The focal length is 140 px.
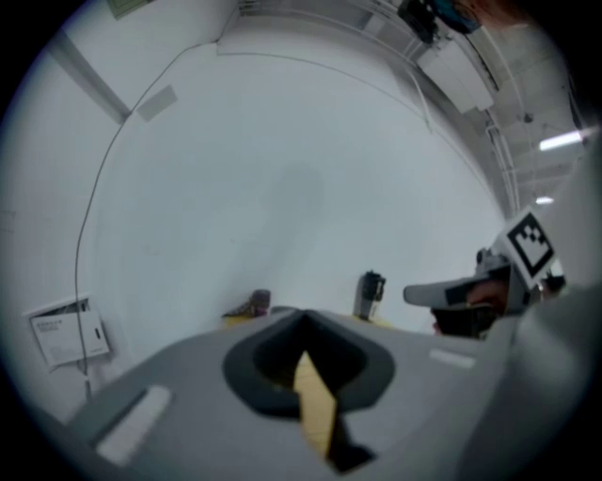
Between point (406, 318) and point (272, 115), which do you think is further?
point (406, 318)

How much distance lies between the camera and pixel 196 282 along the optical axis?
407mm

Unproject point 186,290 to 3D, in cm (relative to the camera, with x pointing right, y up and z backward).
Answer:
(-39.8, -17.3, -39.7)

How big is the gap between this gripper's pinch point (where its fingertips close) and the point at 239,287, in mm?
410

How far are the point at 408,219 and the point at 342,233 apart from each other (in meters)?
0.410

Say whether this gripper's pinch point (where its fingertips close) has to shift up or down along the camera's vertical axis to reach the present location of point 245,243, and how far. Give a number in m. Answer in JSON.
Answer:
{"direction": "up", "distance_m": 0.044}

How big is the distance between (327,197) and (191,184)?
0.499 meters

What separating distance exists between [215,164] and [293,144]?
0.299 m

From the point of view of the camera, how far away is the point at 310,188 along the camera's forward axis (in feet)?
1.657

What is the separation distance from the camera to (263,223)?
0.466m

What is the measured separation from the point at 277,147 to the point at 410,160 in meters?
0.763

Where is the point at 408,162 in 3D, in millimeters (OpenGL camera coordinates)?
(618, 458, -646)

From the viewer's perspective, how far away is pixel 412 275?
2.068 ft

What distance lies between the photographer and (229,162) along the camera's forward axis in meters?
0.437

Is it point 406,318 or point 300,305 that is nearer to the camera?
point 300,305

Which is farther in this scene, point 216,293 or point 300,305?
point 300,305

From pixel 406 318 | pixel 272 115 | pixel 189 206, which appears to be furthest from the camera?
pixel 406 318

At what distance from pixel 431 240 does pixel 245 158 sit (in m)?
1.048

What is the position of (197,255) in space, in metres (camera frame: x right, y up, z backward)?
(-0.350, -0.048, -0.411)

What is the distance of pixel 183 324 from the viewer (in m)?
0.387

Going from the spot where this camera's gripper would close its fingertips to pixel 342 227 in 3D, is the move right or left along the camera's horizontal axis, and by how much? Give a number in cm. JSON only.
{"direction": "right", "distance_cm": 15.0}

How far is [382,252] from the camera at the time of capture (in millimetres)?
578

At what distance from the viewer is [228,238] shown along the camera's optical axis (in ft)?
1.436

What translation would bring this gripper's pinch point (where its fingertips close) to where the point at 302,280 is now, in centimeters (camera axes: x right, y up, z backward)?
(-0.6, -8.8, -38.3)

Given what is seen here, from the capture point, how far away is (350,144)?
0.551m

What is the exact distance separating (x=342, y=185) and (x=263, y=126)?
399 millimetres

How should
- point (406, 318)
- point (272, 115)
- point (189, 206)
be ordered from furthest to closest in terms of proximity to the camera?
point (406, 318), point (272, 115), point (189, 206)
